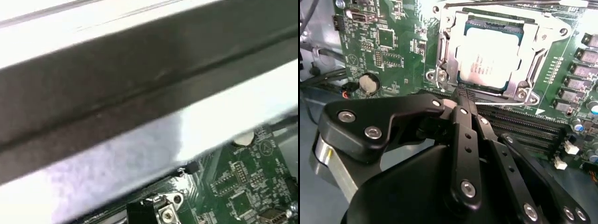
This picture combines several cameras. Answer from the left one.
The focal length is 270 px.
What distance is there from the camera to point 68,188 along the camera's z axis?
29mm

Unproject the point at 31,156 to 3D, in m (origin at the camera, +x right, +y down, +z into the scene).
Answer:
(-0.013, 0.005, 0.028)

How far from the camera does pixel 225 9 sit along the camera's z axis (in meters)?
0.037

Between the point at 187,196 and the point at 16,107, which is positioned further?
the point at 187,196

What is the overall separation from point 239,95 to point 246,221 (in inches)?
7.69

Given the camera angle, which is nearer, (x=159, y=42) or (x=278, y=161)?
(x=159, y=42)

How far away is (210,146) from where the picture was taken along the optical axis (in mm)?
35

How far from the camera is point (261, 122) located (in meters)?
0.038

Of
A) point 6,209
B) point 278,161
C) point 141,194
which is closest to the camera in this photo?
point 6,209

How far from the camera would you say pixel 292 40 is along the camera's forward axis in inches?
1.60

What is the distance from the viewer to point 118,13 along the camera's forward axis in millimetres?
216

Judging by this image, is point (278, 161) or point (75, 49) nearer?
point (75, 49)

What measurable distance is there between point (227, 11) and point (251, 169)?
0.640 feet

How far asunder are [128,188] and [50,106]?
1.3 cm

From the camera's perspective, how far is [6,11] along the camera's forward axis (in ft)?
0.615

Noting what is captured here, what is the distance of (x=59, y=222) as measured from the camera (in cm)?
2.8

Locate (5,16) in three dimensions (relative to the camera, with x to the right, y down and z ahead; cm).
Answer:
(-10.6, -7.1, 18.7)

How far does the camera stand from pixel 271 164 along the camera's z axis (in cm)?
21.7

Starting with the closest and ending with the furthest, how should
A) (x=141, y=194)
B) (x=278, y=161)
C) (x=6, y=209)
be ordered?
1. (x=6, y=209)
2. (x=141, y=194)
3. (x=278, y=161)

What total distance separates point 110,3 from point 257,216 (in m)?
0.202

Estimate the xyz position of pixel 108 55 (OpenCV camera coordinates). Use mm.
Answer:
(-5, -7, 31)

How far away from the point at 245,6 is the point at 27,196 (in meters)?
0.037
